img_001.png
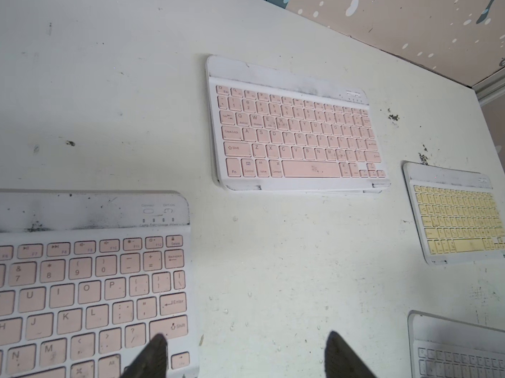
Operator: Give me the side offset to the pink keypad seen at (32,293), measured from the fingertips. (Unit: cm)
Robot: 14.3cm to the left
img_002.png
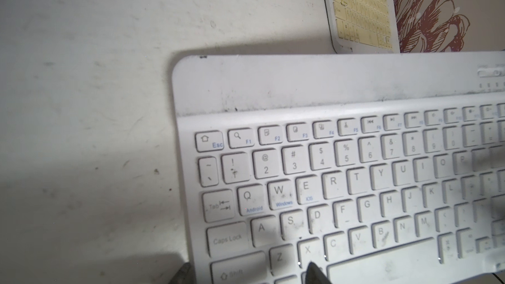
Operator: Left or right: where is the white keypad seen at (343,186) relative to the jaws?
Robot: right
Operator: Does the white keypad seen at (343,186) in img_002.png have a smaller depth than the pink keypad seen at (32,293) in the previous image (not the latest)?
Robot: yes
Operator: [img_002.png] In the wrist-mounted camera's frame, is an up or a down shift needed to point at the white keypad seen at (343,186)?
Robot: up
